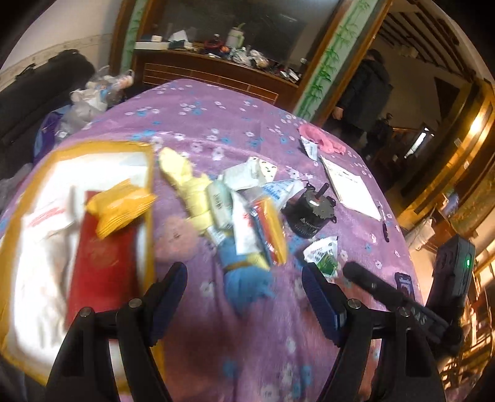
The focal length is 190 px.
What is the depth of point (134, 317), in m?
0.061
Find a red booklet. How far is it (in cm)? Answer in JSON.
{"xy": [101, 262], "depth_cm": 13.8}
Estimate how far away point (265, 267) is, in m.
0.221
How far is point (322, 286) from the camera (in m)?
0.089
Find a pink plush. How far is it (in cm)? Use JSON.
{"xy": [176, 235], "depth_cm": 19.1}
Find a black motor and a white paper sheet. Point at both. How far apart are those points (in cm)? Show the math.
Black motor: at (305, 213), depth ≈ 26.7 cm
White paper sheet: at (350, 188), depth ≈ 46.7 cm
Difference in the image plane ≈ 21.5 cm
Depth difference = 46.7 - 26.7 = 20.0 cm
Total distance = √(difference in the image plane² + depth difference²) = √(21.5² + 20.0²) = 29.4 cm
